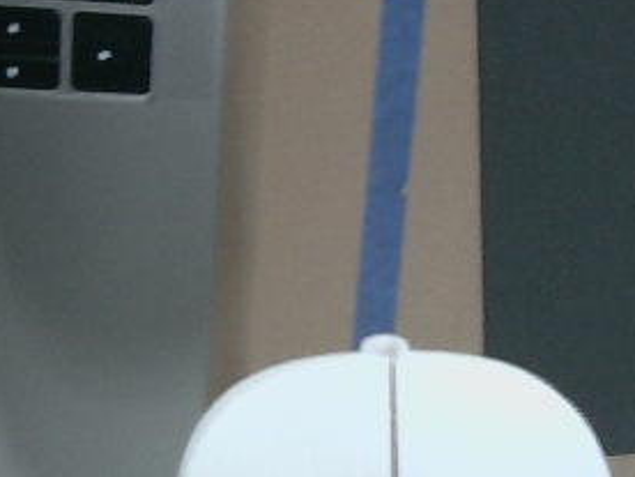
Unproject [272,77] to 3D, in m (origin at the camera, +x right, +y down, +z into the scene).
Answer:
(-0.010, -0.037, 0.242)

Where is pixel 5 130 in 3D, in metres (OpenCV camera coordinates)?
(-0.067, -0.023, 0.229)

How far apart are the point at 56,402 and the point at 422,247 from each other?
92 millimetres

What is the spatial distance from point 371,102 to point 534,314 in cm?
6.6

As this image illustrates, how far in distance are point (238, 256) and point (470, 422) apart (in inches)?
4.68

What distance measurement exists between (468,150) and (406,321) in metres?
0.043

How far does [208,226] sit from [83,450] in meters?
0.059

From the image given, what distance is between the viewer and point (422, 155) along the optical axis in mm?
250

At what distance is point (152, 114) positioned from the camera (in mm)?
233

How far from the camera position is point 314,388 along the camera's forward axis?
0.140 metres

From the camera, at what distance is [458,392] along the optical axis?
0.138 meters

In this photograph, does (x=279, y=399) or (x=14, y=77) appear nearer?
(x=279, y=399)

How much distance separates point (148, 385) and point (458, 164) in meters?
0.089

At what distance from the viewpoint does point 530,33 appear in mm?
248

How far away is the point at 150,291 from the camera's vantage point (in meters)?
0.241

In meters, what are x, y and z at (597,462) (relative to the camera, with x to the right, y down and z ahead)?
(0.036, 0.029, 0.137)

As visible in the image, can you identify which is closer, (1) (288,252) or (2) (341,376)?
(2) (341,376)

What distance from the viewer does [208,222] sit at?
0.786ft

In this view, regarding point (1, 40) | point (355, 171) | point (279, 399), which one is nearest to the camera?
point (279, 399)

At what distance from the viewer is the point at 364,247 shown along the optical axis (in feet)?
0.828

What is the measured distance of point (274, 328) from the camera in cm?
25.3

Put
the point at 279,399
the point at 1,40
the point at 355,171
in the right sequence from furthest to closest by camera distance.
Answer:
the point at 355,171, the point at 1,40, the point at 279,399

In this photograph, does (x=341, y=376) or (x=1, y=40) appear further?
(x=1, y=40)
